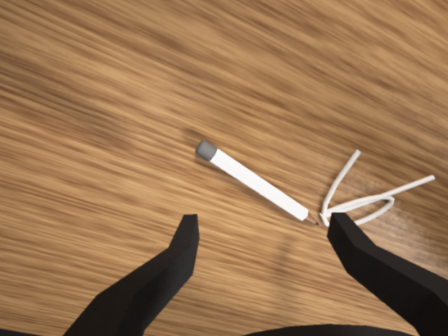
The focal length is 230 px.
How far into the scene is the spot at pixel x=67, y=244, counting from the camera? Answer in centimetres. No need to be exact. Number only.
17
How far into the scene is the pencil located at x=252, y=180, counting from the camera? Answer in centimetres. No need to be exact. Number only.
14
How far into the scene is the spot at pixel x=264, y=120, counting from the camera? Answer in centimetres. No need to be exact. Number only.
13
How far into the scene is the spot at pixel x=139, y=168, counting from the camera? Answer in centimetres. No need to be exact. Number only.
14
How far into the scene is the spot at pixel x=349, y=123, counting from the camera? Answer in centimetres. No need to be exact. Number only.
13
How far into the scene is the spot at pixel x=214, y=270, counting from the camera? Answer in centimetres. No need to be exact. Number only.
19
